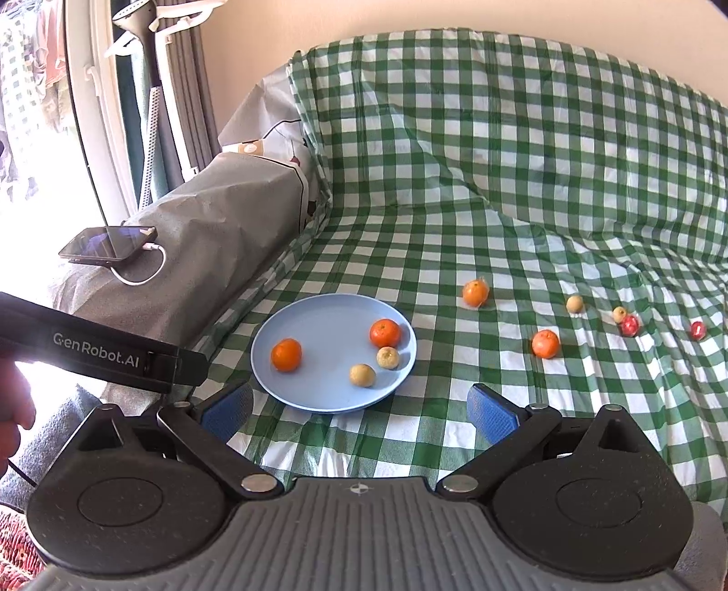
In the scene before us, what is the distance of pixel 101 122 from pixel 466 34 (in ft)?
3.555

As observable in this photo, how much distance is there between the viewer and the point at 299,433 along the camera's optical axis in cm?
32.1

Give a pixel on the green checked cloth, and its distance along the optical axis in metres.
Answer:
[455, 237], 0.614 metres

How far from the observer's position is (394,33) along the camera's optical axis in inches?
22.50

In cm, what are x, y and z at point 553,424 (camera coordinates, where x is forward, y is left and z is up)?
(7.6, -5.1, -3.2)

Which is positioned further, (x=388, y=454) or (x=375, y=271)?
(x=375, y=271)

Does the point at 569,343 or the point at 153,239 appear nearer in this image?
the point at 153,239

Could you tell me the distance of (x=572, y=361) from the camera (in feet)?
1.221

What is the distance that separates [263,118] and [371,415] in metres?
0.730

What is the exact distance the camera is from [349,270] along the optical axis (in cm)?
55.6

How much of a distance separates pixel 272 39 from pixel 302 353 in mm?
914

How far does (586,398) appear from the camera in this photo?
322mm

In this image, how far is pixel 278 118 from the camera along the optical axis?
707 mm

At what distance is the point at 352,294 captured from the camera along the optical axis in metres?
0.463

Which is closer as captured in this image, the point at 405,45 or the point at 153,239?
the point at 153,239

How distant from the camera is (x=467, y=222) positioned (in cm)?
62.2

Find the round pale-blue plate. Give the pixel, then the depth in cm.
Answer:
[282,387], 36.5 cm

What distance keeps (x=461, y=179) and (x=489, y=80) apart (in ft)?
0.749

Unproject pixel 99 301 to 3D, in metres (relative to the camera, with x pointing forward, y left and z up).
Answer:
(0.290, 0.285, 0.004)
